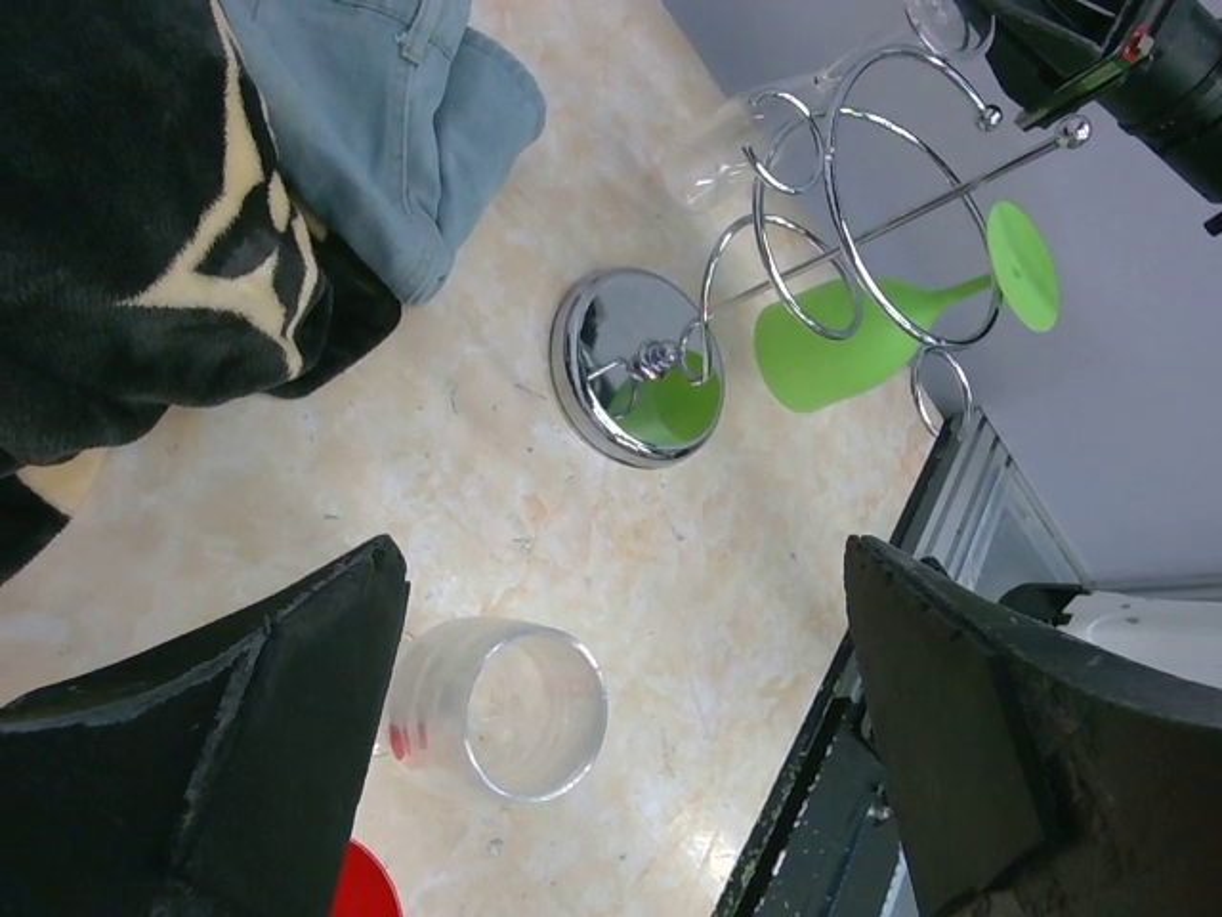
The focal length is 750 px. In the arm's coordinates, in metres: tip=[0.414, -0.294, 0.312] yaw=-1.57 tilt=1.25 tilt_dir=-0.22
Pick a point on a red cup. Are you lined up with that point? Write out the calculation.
Red cup: at (367, 889)
Spot straight below the gripper: (326, 642)
Gap right in the picture: about -0.011 m, after correcting for the viewing angle (in raw pixels, the point is right of the landing spot)
Gap up in the picture: about -0.084 m
Picture right, in the arm's axes = (cos(yaw), sin(yaw)) = (cos(-1.57), sin(-1.57)) = (0.001, -1.000)
Picture up, in the arm's axes = (-sin(yaw), cos(yaw)) = (1.000, 0.001)
Move = gap right * picture right + gap up * picture up = -0.011 * (0.001, -1.000) + (-0.084) * (1.000, 0.001) = (-0.084, 0.011) m
Goal = tip + move = (0.414, -0.294) + (-0.084, 0.011) = (0.330, -0.283) m
Length of the move = sqrt((-0.084)^2 + 0.011^2) = 0.085 m
Lined up (within 0.02 m)? 0.085 >= 0.02, so no
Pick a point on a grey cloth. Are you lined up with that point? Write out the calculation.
Grey cloth: at (405, 115)
Spot straight below the gripper: (326, 642)
Gap right in the picture: about -0.003 m
Gap up in the picture: about 0.290 m
Picture right, in the arm's axes = (cos(yaw), sin(yaw)) = (cos(-1.57), sin(-1.57)) = (0.001, -1.000)
Picture up, in the arm's axes = (-sin(yaw), cos(yaw)) = (1.000, 0.001)
Move = gap right * picture right + gap up * picture up = -0.003 * (0.001, -1.000) + 0.290 * (1.000, 0.001) = (0.290, 0.003) m
Goal = tip + move = (0.414, -0.294) + (0.290, 0.003) = (0.704, -0.291) m
Length of the move = sqrt(0.290^2 + 0.003^2) = 0.290 m
Lined up (within 0.02 m)? 0.290 >= 0.02, so no
